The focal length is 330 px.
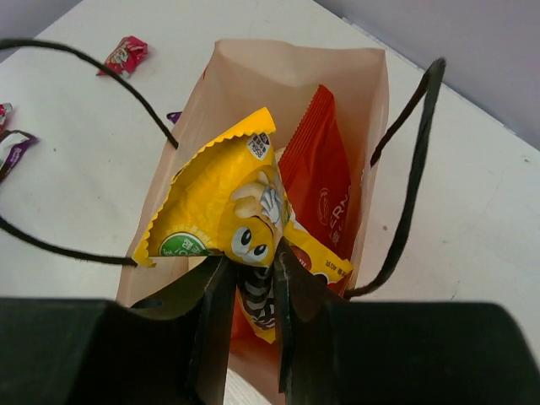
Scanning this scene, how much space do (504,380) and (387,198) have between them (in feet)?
1.42

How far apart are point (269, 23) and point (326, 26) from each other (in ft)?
0.32

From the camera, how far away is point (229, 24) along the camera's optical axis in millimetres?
570

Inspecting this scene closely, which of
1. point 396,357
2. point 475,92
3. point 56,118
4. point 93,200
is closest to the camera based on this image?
point 396,357

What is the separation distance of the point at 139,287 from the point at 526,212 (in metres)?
0.45

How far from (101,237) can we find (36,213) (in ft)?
0.41

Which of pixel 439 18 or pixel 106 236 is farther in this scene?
pixel 106 236

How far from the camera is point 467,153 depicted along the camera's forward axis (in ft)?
1.45

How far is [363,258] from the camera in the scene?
0.42 metres

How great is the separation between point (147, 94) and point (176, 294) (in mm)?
544

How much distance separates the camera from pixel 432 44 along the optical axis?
17.82 inches

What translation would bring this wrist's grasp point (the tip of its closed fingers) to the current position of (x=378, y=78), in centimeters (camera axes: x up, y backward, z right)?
(10.1, -6.4, 7.7)

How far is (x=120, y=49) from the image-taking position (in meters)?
0.56

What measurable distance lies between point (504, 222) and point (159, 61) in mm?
578

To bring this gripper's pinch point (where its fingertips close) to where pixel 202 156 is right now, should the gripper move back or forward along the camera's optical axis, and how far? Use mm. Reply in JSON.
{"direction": "back", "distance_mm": 40}

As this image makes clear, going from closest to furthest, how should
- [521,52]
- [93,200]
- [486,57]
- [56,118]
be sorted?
[521,52] → [486,57] → [93,200] → [56,118]

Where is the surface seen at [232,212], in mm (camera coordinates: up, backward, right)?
(-2, -110, -13)

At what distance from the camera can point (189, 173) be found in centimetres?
10.9

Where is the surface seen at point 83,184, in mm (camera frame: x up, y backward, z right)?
(36, -513, -293)

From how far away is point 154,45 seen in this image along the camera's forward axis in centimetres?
58.1

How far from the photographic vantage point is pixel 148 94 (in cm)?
54.9

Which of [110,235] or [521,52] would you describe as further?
[110,235]

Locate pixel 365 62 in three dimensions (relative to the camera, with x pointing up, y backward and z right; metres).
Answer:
(0.093, -0.212, 0.062)

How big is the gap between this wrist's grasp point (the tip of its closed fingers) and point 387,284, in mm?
307

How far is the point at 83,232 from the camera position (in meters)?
0.49

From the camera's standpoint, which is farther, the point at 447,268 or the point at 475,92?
the point at 475,92

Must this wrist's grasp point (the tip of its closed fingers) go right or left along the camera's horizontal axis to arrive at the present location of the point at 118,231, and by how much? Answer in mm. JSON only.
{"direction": "left", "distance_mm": 215}
